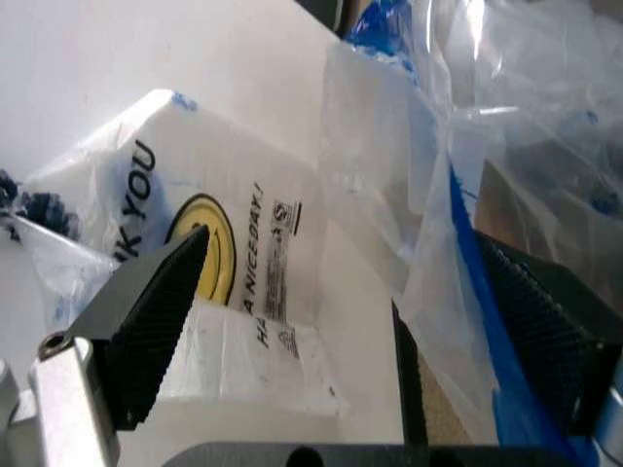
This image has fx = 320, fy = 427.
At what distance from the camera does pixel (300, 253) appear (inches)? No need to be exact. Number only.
19
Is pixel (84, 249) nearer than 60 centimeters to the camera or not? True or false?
true
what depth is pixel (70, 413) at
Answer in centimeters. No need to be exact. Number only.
6
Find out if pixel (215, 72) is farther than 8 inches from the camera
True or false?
true
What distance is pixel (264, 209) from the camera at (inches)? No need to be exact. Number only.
18
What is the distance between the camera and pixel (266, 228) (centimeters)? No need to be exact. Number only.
45
